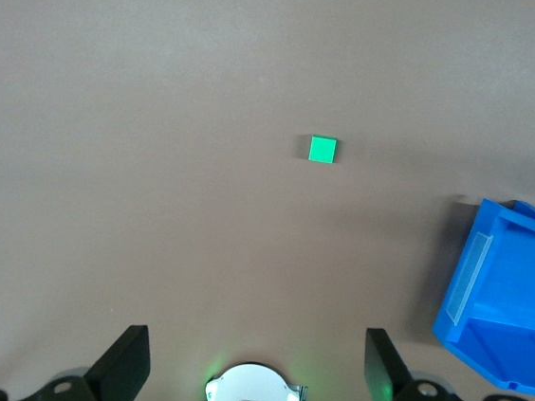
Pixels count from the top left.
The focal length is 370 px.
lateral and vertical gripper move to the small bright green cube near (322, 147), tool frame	right 0.071 meters and up 0.124 meters
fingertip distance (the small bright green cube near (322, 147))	0.413 meters
